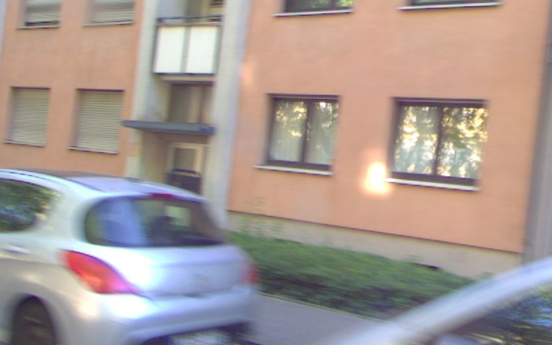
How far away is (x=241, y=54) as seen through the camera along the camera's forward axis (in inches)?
560

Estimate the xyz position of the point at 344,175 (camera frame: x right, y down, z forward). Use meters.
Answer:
(1.24, 0.05, 12.40)

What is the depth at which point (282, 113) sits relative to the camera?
14135 mm

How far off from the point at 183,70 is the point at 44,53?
5.36 metres

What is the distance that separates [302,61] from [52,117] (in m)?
7.73

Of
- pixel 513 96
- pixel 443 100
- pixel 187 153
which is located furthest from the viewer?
pixel 187 153

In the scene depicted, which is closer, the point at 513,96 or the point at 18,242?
the point at 18,242

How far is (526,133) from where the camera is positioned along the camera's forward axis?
10242 millimetres

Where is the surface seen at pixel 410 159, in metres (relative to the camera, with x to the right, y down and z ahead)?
(2.37, -0.22, 11.98)

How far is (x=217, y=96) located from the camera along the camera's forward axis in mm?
14279

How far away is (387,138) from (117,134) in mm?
7449

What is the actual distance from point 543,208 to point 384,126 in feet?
10.6

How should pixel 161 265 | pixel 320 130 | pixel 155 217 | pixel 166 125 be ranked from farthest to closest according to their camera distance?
pixel 166 125 → pixel 320 130 → pixel 155 217 → pixel 161 265

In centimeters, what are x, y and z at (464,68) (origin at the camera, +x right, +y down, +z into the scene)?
(306, -163, 1104)

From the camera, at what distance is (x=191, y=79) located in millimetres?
15341

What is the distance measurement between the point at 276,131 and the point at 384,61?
294 cm

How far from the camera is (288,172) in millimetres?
13245

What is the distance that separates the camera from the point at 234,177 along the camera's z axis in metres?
14.1

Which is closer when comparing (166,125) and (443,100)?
(443,100)

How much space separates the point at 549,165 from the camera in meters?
9.83

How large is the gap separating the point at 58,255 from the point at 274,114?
30.0 ft

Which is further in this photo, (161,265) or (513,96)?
(513,96)

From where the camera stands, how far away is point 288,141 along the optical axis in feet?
45.8
